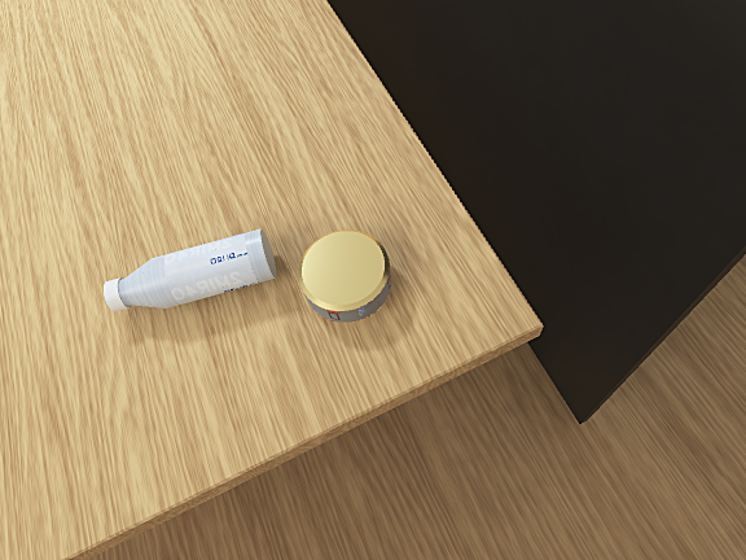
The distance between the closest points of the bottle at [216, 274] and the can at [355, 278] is 26 mm.
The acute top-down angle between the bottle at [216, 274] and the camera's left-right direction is 14 deg.
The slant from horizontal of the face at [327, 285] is 0 deg.
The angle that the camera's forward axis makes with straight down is 28 deg.
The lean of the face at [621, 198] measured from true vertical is 0 deg.
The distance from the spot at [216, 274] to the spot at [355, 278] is 128 mm.
